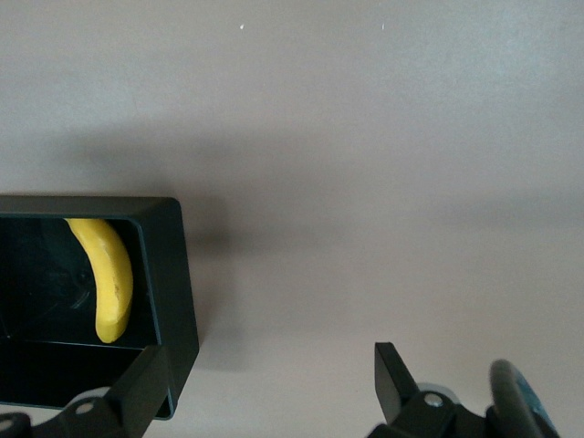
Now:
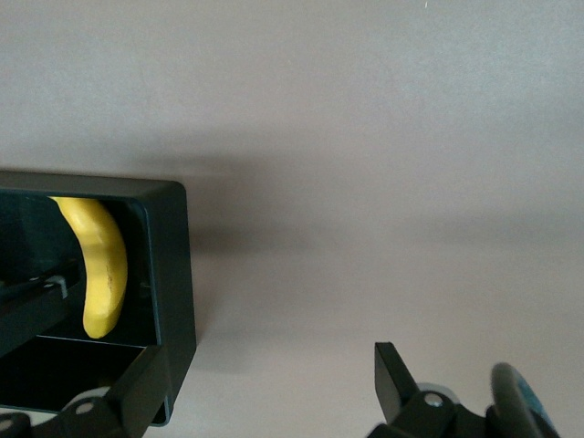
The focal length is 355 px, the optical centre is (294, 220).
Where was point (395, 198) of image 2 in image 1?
[370, 202]
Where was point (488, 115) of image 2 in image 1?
[449, 121]
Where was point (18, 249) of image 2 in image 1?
[36, 265]
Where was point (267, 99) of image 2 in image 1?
[247, 118]
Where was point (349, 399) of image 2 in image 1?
[344, 391]
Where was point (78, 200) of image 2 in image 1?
[84, 220]
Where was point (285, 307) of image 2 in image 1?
[277, 307]
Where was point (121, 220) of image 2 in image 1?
[125, 234]
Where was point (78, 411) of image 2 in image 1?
on the gripper
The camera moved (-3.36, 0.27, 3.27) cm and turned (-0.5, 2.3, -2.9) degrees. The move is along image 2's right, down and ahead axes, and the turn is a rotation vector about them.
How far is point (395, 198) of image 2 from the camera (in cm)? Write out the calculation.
Same point in image 1: (370, 202)
Lens distortion: small
Corrected for the turn = (370, 202) rotated by (0.5, -2.3, 2.9) degrees = (356, 203)
Disparity in x = 356 − 395 = -39 px
Pixels from centre = 356 − 294 = 62 px
Depth = (focal length × move right − pixels from centre × move ahead) / disparity = (355 × (-3.36) − 62 × 3.27) / (-39) = (-1192.8 − 202.74) / (-39) = -1395.54 / (-39) = 35.8 cm
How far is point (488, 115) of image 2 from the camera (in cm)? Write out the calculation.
Same point in image 1: (449, 121)
Lens distortion: small
Corrected for the turn = (449, 121) rotated by (0.5, -2.3, 2.9) degrees = (437, 127)
Disparity in x = 437 − 488 = -51 px
Pixels from centre = 437 − 294 = 143 px
Depth = (focal length × move right − pixels from centre × move ahead) / disparity = (355 × (-3.36) − 143 × 3.27) / (-51) = (-1192.8 − 467.61) / (-51) = -1660.41 / (-51) = 32.6 cm
